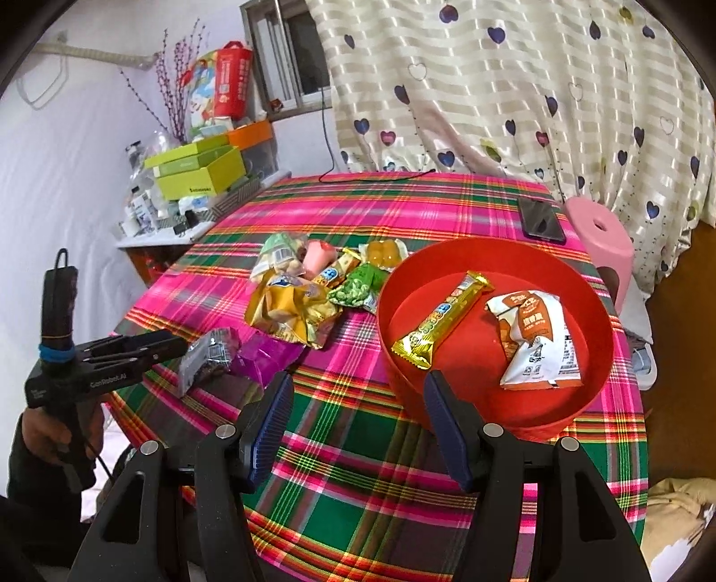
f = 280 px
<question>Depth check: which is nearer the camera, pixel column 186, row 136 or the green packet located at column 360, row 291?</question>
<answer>The green packet located at column 360, row 291 is nearer the lens.</answer>
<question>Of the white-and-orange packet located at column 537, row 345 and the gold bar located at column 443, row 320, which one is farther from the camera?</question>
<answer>Farther: the gold bar</answer>
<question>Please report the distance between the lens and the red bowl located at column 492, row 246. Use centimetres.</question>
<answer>That's 27.8 centimeters.</answer>
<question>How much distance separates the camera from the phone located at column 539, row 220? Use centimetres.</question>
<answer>Depth: 38.2 centimeters.</answer>
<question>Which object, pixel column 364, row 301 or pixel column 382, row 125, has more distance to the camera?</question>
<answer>It would be pixel column 382, row 125.</answer>
